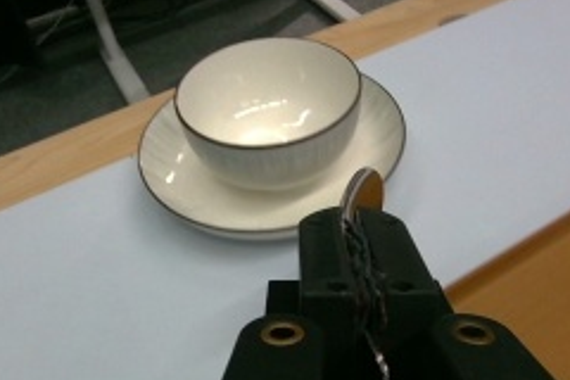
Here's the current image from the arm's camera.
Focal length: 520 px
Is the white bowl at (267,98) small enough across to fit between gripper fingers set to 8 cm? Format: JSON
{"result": false}
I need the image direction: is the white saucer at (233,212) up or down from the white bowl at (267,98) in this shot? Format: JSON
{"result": "down"}
